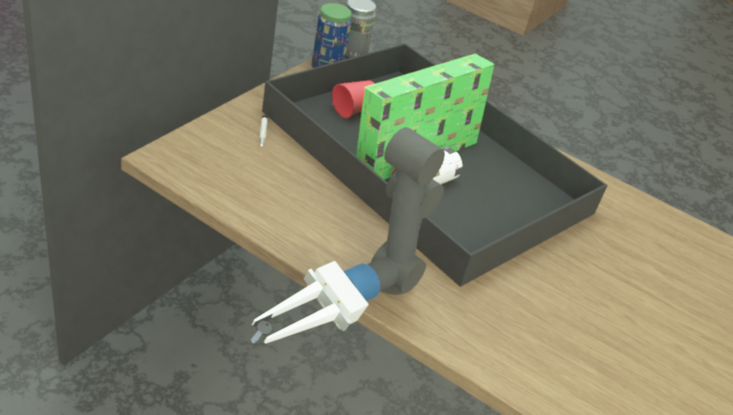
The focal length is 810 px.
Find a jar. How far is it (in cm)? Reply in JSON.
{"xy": [331, 35], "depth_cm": 181.0}
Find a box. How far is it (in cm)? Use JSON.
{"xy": [425, 108], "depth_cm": 157.0}
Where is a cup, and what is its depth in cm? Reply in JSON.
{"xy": [349, 98], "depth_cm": 177.9}
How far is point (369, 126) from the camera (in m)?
1.53
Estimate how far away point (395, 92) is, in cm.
149.8
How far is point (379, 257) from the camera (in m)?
1.30
